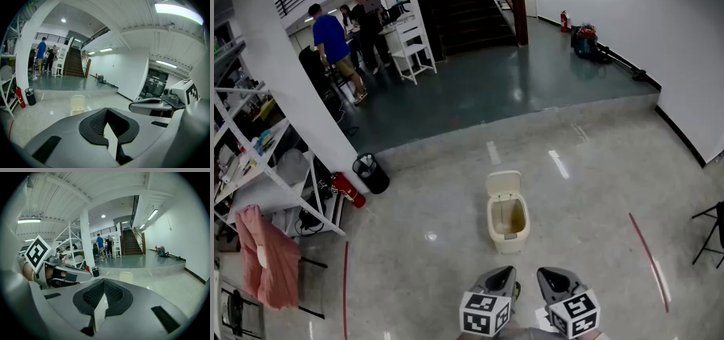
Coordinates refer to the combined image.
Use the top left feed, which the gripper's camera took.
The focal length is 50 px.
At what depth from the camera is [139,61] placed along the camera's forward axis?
1.980 m

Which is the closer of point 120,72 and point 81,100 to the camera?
point 81,100

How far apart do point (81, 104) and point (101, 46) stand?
394.1cm

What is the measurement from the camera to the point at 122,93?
8.452 feet

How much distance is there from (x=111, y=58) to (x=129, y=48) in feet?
4.597

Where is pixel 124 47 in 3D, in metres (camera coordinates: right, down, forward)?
(1.100, -2.178, 2.481)

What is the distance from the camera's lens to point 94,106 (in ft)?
4.271

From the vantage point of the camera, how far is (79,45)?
538.0cm

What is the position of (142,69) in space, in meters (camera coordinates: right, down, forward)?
(1.648, -0.655, 1.928)

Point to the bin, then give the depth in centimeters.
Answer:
(78, 105), 59.1 centimeters

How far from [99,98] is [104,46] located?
3.438 m

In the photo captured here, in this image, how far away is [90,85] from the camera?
2.060 meters

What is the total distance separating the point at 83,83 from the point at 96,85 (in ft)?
1.869

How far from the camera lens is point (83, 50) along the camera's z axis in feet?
13.976

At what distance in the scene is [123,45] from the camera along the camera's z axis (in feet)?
7.633

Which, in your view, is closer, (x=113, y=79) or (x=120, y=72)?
(x=120, y=72)

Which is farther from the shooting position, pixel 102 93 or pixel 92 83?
pixel 92 83

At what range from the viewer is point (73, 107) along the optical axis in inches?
22.01
